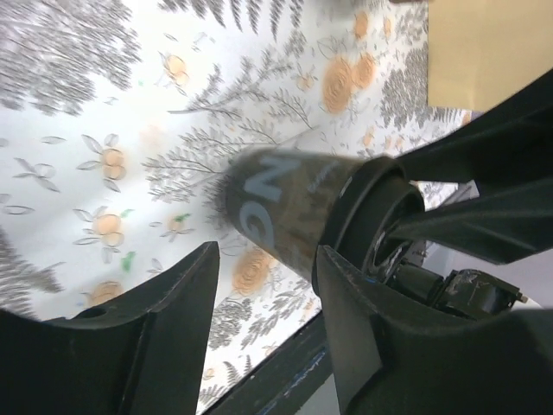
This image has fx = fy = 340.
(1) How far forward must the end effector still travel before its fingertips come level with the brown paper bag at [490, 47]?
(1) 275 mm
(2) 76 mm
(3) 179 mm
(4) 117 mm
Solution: (1) 275 mm
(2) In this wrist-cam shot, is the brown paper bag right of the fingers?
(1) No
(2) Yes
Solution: (2) Yes
